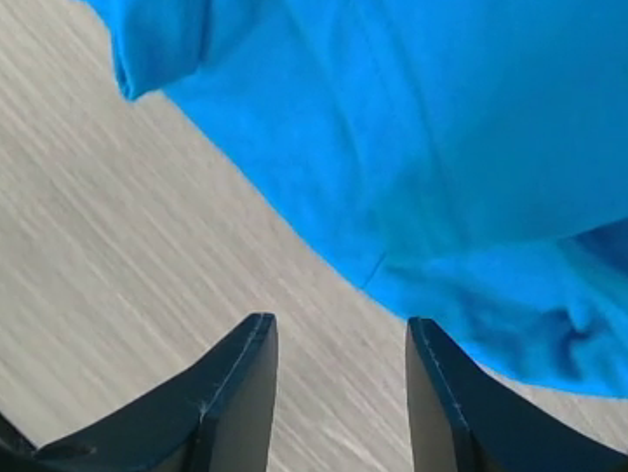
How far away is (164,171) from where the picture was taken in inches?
8.55

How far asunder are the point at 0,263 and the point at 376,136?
166 millimetres

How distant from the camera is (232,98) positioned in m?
0.191

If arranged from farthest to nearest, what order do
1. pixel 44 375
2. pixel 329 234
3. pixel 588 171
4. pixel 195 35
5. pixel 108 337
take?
pixel 44 375 → pixel 108 337 → pixel 329 234 → pixel 195 35 → pixel 588 171

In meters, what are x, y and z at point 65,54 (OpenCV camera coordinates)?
(-0.075, -0.054, 0.209)

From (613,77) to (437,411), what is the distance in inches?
3.48

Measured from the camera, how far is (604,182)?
15.1 cm

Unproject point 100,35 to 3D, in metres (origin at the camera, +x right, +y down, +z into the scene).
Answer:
(-0.062, -0.058, 0.201)

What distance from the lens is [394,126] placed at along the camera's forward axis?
0.579 feet

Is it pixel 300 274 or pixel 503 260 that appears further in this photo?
pixel 300 274

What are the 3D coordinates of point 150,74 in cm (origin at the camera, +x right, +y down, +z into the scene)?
(-4.0, -3.9, 16.8)

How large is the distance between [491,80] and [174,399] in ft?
0.342

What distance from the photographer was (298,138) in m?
0.189

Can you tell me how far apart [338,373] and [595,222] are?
109 millimetres

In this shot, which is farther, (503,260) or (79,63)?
(79,63)

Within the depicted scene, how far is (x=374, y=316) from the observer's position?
216mm

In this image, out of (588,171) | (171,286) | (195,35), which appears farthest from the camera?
(171,286)

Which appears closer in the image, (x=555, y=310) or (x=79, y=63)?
(x=555, y=310)

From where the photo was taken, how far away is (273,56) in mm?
180

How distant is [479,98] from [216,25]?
6.9cm

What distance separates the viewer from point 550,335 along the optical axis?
18.3 cm

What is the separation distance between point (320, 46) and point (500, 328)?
91 millimetres

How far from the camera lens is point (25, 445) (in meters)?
0.327
